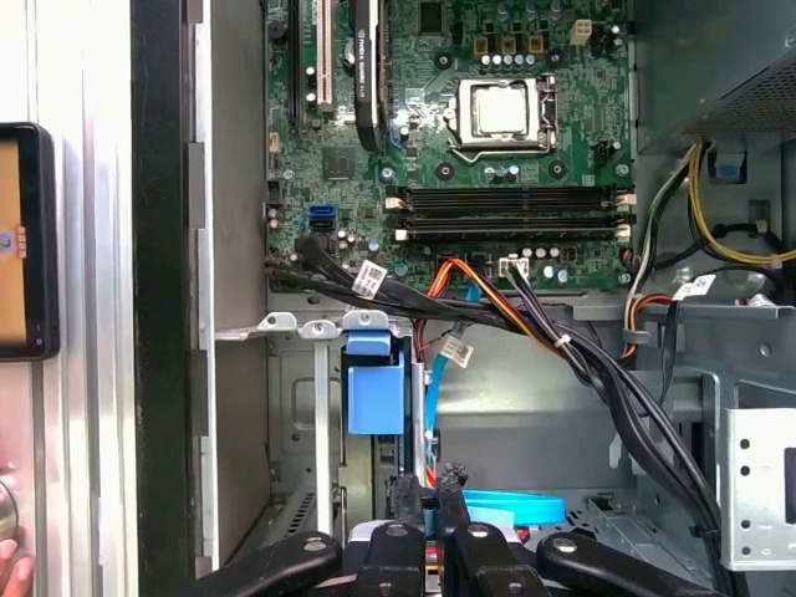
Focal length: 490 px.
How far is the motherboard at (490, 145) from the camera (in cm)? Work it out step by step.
Real size ~ 24.2 cm
Opposite edges: (268, 145), (629, 145)
Apparent size = 629 - 268 = 361 px
Depth = focal length * real size / apparent size = 490 * 24.2 / 361 = 32.8 cm
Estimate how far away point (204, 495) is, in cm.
17.9
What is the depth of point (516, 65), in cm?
32.6
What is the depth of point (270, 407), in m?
0.34
